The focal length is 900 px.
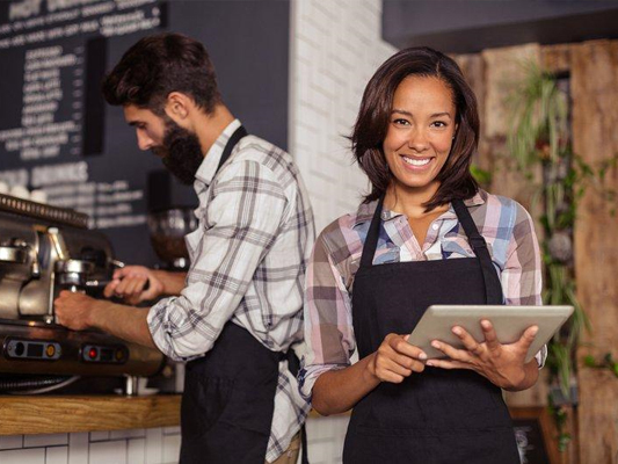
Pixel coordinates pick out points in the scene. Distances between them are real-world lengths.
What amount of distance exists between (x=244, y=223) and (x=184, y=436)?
1.83 feet

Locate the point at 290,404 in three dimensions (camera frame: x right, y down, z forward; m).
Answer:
(-0.05, 0.43, 2.24)

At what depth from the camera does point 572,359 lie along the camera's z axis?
4.03 meters

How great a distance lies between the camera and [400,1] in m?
4.22

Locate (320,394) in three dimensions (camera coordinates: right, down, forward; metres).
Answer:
(0.02, 0.32, 1.75)

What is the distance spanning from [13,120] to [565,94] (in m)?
2.60

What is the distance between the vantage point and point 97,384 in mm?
2713

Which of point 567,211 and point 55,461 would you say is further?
point 567,211

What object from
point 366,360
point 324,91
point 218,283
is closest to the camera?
point 366,360

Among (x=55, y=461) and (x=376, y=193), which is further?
(x=55, y=461)

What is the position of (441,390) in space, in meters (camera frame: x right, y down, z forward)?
(0.25, 0.30, 1.68)

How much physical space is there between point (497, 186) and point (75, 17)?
82.8 inches

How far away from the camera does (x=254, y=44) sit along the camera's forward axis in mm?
3646

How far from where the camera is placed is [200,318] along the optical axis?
209cm

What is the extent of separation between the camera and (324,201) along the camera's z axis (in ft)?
12.3

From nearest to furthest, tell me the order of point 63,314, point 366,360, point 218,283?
point 366,360, point 218,283, point 63,314

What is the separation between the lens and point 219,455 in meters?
2.13

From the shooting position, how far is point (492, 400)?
168 cm

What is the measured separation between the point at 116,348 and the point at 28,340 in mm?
348

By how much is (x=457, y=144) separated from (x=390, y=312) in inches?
14.4

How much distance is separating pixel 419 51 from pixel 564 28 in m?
2.47

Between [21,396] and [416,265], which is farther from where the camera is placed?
[21,396]

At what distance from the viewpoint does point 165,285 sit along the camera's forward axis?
104 inches
